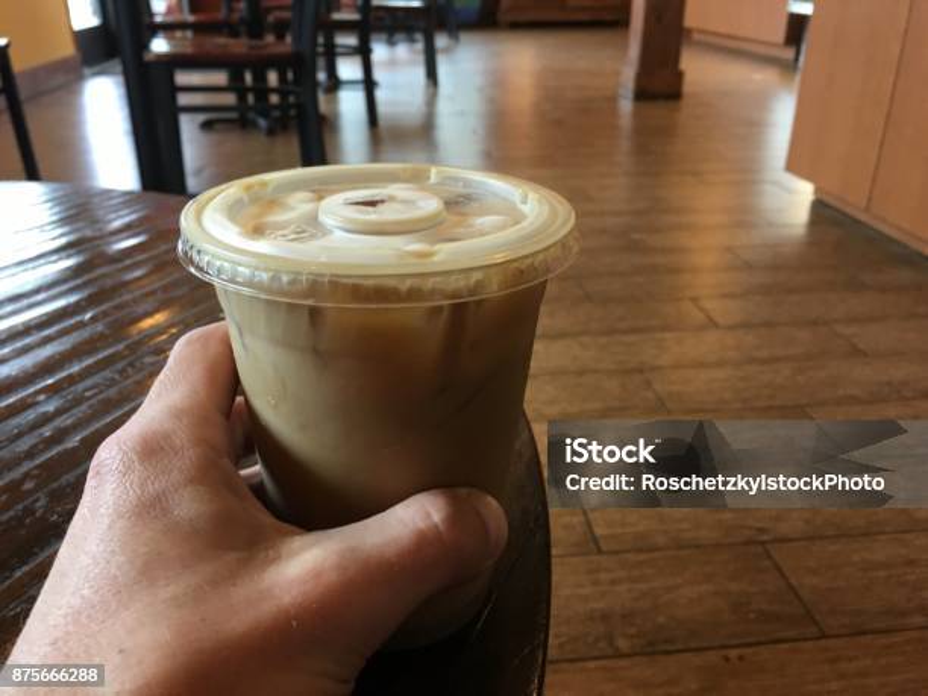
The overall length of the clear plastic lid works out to 0.10 m.
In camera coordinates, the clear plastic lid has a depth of 0.29 m.
